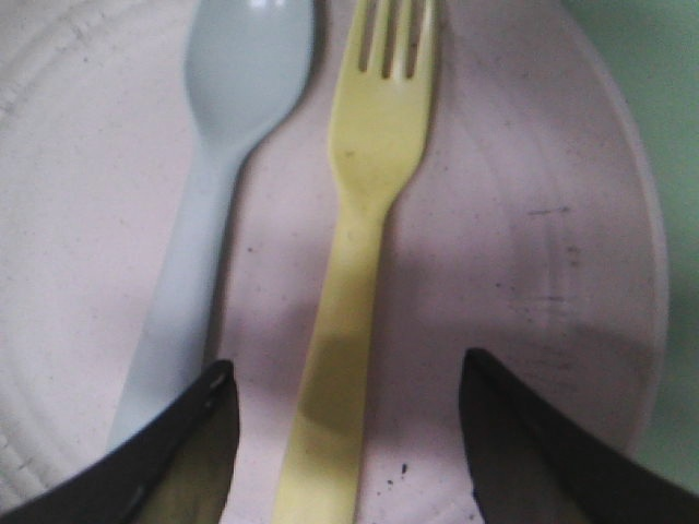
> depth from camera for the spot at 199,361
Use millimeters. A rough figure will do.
About 140 mm from the camera.
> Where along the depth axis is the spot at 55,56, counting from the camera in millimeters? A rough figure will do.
I'd estimate 139 mm.
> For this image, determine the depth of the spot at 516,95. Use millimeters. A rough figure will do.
The depth is 137 mm.
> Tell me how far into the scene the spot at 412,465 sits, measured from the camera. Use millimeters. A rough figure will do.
146 mm or so.
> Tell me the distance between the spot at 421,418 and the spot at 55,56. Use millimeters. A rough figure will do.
About 134 mm.
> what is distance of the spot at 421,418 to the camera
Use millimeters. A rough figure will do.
Somewhere near 145 mm.
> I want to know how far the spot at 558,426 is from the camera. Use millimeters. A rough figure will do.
The camera is 83 mm from the spot at 558,426.
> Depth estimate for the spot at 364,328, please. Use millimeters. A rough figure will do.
I'd say 137 mm.
